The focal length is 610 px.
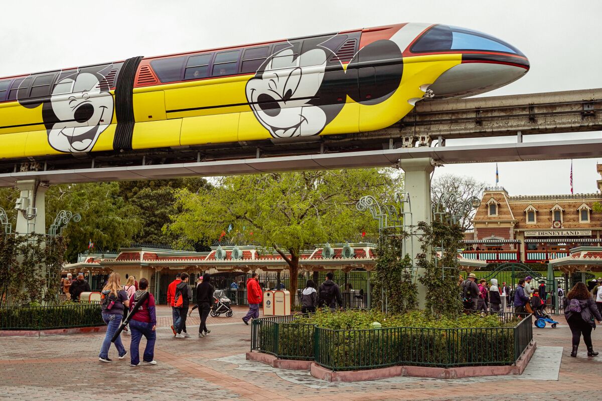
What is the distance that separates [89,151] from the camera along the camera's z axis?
693 inches

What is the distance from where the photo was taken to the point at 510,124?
14281mm

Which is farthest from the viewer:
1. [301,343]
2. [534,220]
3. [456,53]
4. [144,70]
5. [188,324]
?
[534,220]

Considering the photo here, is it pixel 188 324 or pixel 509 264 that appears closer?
pixel 188 324

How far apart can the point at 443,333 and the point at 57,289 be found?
1264 centimetres

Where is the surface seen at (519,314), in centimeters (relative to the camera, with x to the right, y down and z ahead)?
(553, 288, 1535)

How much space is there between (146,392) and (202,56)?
9.89 metres

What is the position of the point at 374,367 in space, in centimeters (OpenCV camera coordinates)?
(123, 279, 1016)

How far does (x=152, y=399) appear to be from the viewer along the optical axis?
8.55 m

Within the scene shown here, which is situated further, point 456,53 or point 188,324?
point 188,324

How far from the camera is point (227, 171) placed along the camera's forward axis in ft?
55.5

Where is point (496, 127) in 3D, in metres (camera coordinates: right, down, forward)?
(4.62, -1.72, 14.34)

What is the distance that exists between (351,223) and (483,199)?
40005 millimetres

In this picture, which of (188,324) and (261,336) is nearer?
(261,336)

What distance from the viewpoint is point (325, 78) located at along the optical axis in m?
14.8

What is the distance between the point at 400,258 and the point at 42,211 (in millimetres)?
11800

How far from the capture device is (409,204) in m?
14.4

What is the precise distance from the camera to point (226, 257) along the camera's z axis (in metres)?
35.5

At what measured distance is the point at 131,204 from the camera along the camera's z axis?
47.5 meters

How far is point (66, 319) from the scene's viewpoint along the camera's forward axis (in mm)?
17203

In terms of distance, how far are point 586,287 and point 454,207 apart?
10.6ft

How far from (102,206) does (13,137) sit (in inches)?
808

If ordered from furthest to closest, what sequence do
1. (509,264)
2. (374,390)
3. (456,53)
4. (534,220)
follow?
(534,220), (509,264), (456,53), (374,390)
